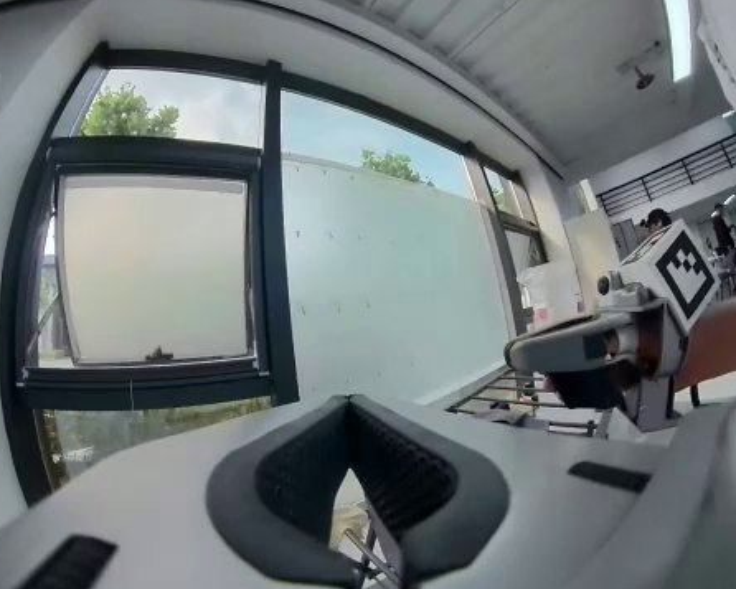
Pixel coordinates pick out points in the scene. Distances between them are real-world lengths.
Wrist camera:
How far is it from point <403, 175> over to point <429, 273>?
24.0 inches
How far is it from point <155, 205> over to point <241, 406>?
32.1 inches
How far is it from point <378, 248> over to point <383, 99>?
40.0 inches
How much distance separates the camera from point <383, 99>?
52.0 inches
Give me the depth of point <403, 175>.
55.2 inches
How far from the camera would you say point <429, 273> is?
53.5 inches
Say the depth of point <378, 248>.
46.9 inches
